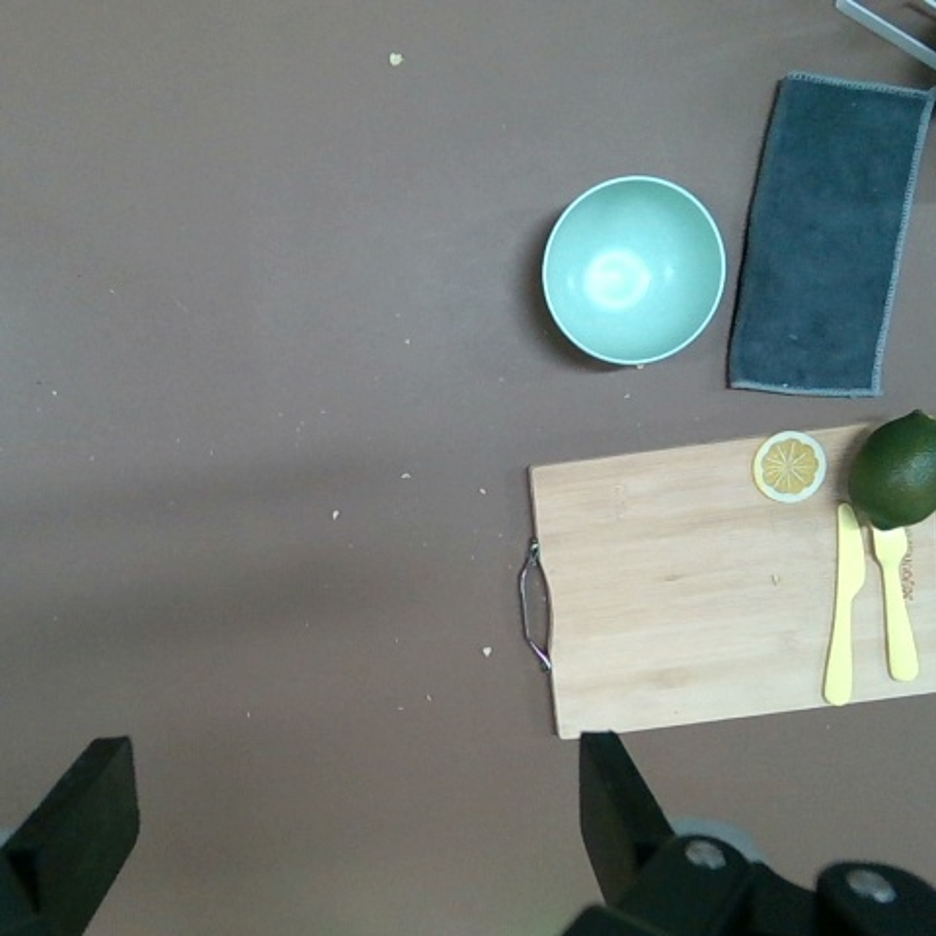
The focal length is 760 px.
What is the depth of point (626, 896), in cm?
9.8
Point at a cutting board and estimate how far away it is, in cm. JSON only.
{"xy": [689, 584], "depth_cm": 61.5}
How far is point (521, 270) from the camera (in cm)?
59.1
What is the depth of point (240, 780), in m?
0.653
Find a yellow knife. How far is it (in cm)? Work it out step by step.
Position in the image: (837, 691)
Endpoints: (838, 705), (853, 512)
Span in the image = sqrt((853 - 838)^2 + (705 - 512)^2) = 194 px
True span ≈ 16.4 cm
Distance from the camera = focal length * true span / span in the image = 760 * 16.4 / 194 = 64.2 cm
